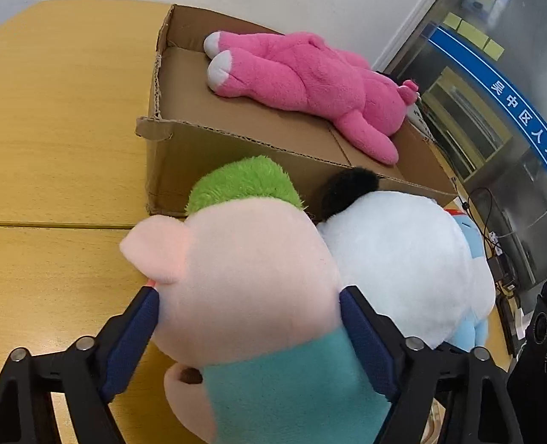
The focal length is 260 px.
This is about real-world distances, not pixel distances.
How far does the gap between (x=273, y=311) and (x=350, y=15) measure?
106.2cm

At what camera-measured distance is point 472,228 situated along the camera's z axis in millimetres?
288

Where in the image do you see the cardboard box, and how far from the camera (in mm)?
(209, 145), 134 mm

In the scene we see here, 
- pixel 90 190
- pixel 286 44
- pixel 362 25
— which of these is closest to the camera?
pixel 90 190

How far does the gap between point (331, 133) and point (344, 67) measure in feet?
0.340

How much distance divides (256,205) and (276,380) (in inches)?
2.98

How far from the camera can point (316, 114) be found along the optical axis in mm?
364

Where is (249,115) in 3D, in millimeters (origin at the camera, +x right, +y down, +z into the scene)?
(-28, -129, 297)

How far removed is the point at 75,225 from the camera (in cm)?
14.0

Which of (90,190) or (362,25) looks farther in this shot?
(362,25)

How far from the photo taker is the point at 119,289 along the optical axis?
0.449ft

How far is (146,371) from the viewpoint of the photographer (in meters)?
0.121

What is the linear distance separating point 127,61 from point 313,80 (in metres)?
0.256

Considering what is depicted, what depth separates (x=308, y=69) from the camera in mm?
307

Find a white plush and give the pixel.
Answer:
(409,260)

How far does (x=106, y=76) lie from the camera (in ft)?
0.756

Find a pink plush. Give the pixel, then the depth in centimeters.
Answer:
(308,81), 30.8 centimeters

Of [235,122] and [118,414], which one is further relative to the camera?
[235,122]

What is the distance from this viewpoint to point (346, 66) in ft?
1.005

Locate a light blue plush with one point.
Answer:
(473, 324)

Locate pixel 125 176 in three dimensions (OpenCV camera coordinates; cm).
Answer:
(-11.6, -3.6, 18.1)
